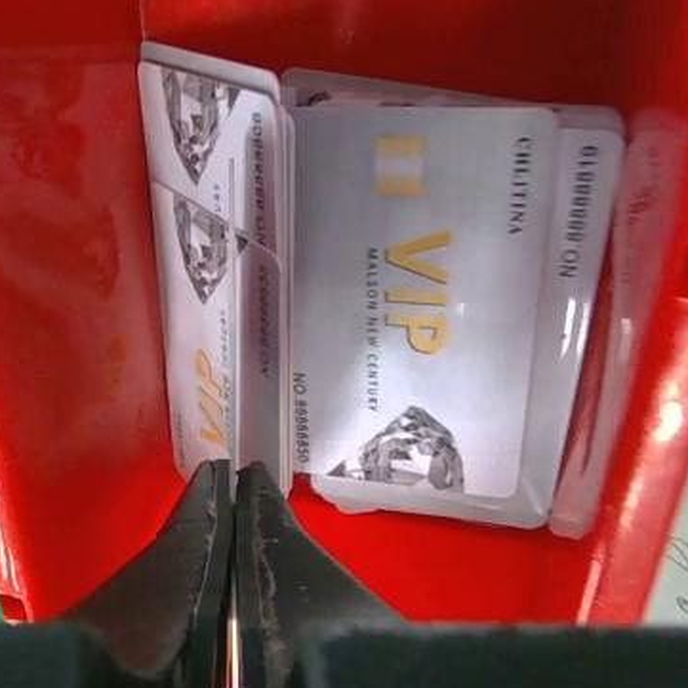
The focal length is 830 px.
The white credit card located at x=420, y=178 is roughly 4.8 centimetres across.
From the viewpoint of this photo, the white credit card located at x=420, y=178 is 15.2 centimetres away.
